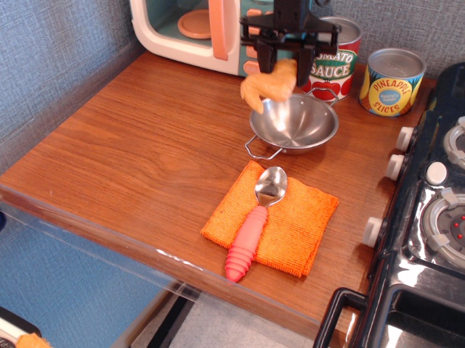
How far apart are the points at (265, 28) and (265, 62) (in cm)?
3.7
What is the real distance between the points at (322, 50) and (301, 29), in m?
0.032
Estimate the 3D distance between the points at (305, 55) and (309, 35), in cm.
2.1
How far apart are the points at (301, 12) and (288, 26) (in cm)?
1.9
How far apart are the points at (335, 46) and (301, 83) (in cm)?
5.4
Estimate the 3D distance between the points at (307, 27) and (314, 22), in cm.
1.3
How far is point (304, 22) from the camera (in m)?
0.450
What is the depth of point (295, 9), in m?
0.426
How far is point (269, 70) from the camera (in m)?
0.483
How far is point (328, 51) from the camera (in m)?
0.453
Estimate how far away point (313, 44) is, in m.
0.446
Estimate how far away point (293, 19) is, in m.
0.433
